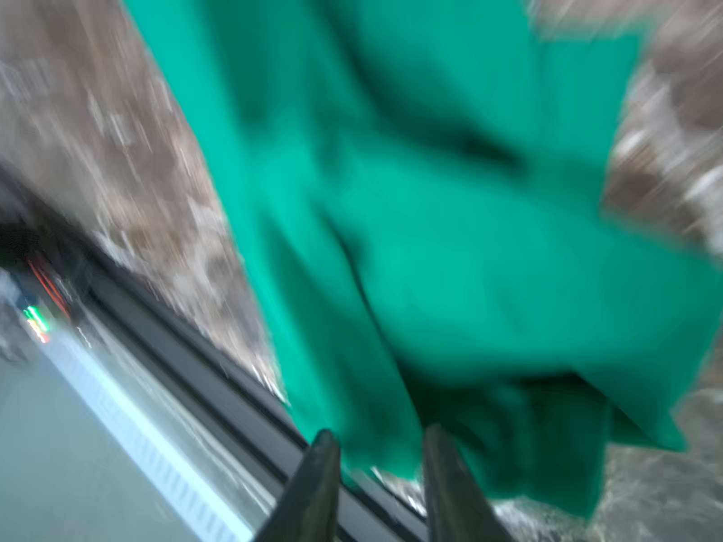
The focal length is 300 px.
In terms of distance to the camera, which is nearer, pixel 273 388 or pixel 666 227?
pixel 666 227

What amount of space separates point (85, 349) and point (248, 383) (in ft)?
0.67

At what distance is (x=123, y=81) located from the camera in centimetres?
34.8

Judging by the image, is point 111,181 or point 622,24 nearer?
point 622,24

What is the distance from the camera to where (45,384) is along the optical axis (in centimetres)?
34.8

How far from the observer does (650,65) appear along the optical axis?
161mm

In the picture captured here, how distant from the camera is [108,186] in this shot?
34.3 cm

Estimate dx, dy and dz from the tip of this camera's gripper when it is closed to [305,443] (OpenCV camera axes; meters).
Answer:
(-0.047, 0.067, 0.131)

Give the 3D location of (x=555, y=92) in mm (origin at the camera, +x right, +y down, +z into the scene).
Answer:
(113, -97, 169)

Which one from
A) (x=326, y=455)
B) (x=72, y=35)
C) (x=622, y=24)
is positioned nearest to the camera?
(x=326, y=455)

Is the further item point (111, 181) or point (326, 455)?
point (111, 181)

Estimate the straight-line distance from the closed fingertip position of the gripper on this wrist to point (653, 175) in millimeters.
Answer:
193

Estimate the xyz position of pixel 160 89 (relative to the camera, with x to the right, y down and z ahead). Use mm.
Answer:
(-204, -173, 323)

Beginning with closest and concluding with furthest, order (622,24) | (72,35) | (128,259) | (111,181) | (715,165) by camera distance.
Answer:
1. (715,165)
2. (622,24)
3. (128,259)
4. (111,181)
5. (72,35)

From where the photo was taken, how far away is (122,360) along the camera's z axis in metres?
0.31

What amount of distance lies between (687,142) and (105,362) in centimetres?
47.9

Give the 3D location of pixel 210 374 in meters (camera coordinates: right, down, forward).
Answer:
(-0.126, 0.081, 0.266)

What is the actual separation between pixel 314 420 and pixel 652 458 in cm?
18.2

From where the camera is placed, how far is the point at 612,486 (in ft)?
0.51

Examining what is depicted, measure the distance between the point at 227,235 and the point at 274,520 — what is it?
24.3 cm

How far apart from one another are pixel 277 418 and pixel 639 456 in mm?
227

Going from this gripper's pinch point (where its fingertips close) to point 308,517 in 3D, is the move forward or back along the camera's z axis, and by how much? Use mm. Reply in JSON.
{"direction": "back", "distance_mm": 30}

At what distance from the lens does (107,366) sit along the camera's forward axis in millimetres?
312

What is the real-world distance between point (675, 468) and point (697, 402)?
33 millimetres

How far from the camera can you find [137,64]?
13.42 inches

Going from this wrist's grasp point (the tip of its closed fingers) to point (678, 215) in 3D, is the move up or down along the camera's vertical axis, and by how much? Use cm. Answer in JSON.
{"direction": "up", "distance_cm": 7.8}

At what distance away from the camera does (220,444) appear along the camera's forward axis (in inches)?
9.98
